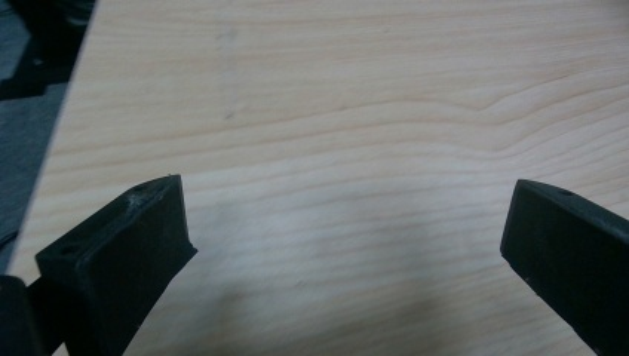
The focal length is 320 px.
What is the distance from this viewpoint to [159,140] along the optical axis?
0.146 meters

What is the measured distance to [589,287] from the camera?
6.7 cm

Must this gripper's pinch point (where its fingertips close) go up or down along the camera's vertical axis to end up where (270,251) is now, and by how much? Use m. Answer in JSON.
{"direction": "down", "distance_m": 0.020}

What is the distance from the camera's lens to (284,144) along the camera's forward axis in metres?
0.145

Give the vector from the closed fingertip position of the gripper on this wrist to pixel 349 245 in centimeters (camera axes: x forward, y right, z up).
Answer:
(0.6, 0.3, -1.7)

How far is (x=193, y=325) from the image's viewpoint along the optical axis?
0.345 feet

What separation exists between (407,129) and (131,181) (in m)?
0.123

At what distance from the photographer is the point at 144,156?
0.465 feet

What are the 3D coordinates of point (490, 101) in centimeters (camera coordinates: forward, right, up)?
(15.9, 8.7, 3.8)

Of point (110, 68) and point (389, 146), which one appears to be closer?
point (389, 146)

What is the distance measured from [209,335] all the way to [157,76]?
0.438 feet

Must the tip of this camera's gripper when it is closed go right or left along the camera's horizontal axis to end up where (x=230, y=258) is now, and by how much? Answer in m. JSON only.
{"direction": "left", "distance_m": 0.040}

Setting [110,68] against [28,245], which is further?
[110,68]

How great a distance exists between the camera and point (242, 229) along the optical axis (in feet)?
0.405

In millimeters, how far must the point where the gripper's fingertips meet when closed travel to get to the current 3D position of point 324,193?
19

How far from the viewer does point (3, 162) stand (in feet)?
3.614

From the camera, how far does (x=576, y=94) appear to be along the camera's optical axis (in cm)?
16.2

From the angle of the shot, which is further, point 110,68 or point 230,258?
point 110,68

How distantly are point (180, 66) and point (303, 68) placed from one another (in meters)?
0.067

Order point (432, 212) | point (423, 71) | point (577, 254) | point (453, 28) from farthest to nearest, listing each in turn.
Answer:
point (453, 28)
point (423, 71)
point (432, 212)
point (577, 254)

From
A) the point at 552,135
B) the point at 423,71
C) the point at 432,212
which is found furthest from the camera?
the point at 423,71

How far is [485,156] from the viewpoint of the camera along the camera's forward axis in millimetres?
141

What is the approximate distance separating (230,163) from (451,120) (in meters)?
0.104

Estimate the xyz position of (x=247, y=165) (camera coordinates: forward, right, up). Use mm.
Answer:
(139, -29, 6)

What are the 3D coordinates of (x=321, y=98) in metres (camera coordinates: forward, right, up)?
(0.160, 0.003, 0.040)

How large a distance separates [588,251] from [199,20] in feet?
0.706

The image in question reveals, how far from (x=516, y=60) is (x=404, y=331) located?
159mm
